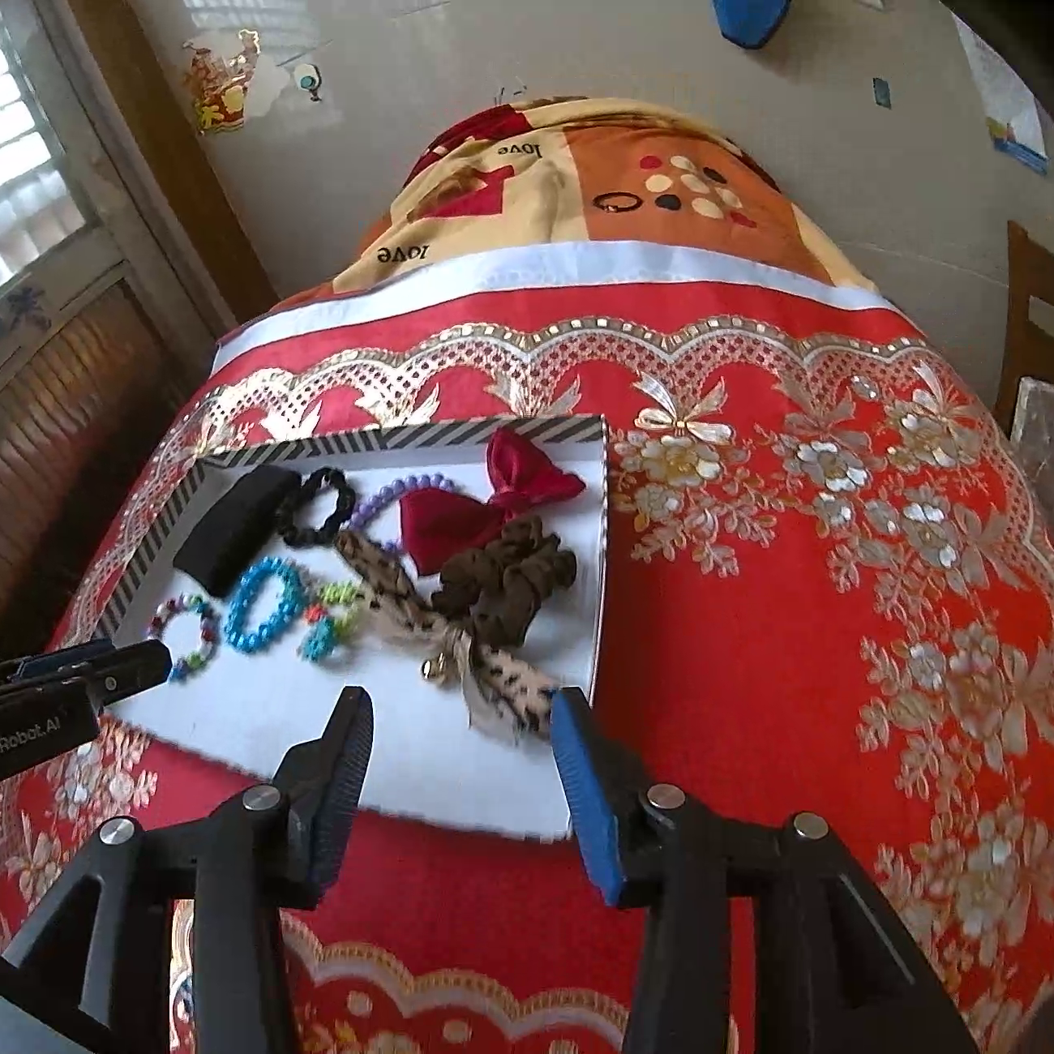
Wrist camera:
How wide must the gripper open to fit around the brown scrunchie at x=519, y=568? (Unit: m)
About 0.058 meters across.
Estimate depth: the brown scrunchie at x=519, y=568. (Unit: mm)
The camera is 224 millimeters from the brown scrunchie at x=519, y=568.
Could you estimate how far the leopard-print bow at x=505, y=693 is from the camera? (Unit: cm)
19.2 centimeters, roughly.
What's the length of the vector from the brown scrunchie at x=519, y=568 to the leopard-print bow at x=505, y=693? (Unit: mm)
60 millimeters or so.
